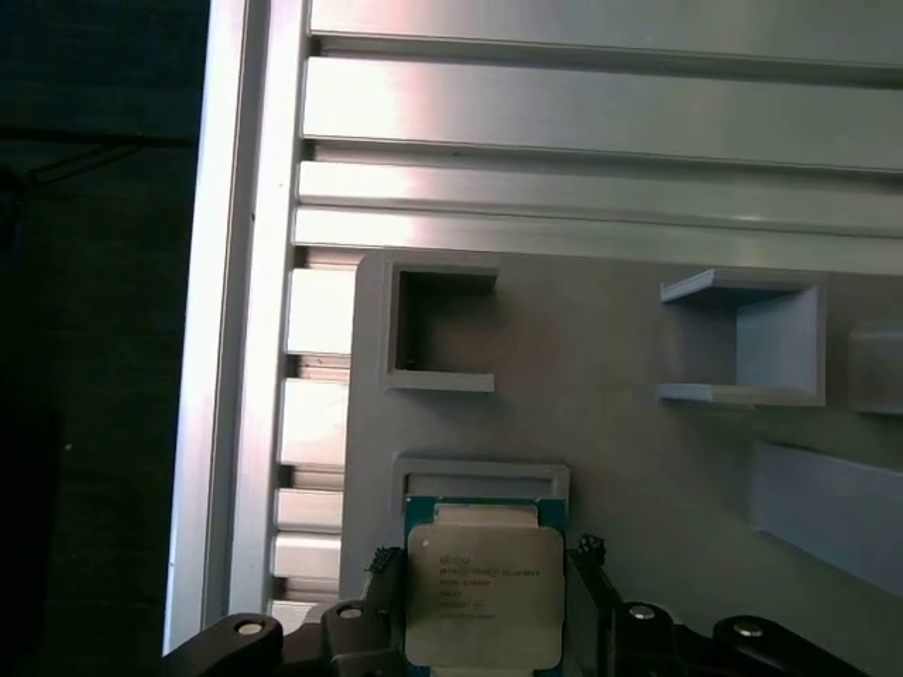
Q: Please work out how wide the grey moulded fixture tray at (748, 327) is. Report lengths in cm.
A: 4.9 centimetres
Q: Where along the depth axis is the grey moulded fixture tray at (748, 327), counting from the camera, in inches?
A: 7.4 inches
